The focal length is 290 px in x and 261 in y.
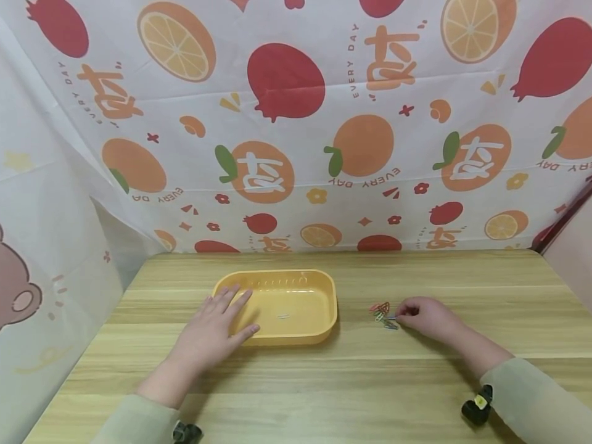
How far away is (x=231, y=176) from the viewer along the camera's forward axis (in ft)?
1.871

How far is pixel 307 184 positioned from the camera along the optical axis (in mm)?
579

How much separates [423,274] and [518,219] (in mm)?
266

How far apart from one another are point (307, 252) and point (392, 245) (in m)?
0.219

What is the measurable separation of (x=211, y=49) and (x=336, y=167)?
0.922 ft

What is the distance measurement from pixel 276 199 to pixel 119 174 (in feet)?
1.014

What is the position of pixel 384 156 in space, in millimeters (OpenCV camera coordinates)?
(164, -135, 528)

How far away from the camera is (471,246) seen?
0.718 metres

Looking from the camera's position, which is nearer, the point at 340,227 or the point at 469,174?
the point at 469,174

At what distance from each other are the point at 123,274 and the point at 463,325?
752 millimetres

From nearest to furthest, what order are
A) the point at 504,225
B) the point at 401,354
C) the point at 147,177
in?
the point at 401,354 < the point at 147,177 < the point at 504,225

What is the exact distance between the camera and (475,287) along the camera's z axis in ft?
2.066

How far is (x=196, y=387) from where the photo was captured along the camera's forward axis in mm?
504

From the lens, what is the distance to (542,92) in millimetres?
451

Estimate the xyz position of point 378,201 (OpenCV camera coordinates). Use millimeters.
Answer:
(176, -49, 611)

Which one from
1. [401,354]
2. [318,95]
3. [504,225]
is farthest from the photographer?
[504,225]

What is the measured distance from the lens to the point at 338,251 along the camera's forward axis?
761 millimetres

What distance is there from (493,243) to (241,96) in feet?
2.298

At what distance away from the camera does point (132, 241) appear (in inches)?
28.41

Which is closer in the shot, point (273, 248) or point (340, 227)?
point (340, 227)

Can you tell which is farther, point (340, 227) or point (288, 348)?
point (340, 227)

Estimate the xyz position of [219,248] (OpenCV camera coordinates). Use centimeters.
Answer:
(-19.4, 7.4, 75.8)

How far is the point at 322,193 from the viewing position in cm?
59.5
